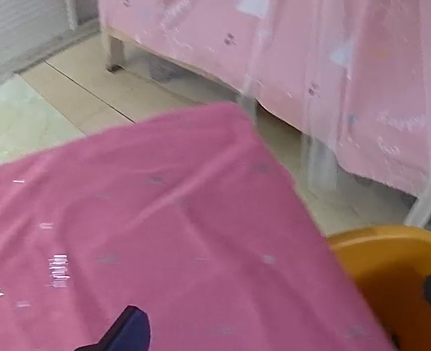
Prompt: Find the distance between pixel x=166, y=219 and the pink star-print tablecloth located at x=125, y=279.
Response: ~1.9 inches.

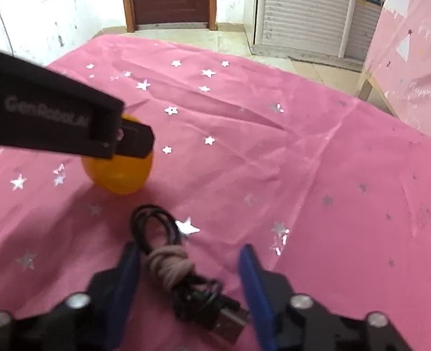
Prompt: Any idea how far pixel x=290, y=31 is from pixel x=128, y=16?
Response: ~61.8 inches.

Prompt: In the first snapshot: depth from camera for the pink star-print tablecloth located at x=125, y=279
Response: ~7.9 inches.

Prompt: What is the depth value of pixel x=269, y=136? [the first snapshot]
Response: ~54.0 inches.

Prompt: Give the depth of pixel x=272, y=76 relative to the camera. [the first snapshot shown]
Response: ~44.1 inches.

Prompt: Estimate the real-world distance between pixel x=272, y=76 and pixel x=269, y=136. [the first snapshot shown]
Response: ~12.1 inches.

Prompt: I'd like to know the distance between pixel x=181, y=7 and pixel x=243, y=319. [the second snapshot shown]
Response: ~108.1 inches.

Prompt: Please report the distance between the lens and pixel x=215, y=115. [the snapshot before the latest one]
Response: ~11.8 inches.

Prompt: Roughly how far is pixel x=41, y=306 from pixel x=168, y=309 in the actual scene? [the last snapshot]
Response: ~2.6 inches.

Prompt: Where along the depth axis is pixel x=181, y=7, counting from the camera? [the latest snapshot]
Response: ~87.7 inches.

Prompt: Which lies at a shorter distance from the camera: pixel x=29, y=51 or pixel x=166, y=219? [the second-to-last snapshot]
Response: Pixel x=166, y=219.

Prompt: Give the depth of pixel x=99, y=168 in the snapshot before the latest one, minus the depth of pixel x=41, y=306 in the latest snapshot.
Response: 6.3 inches.

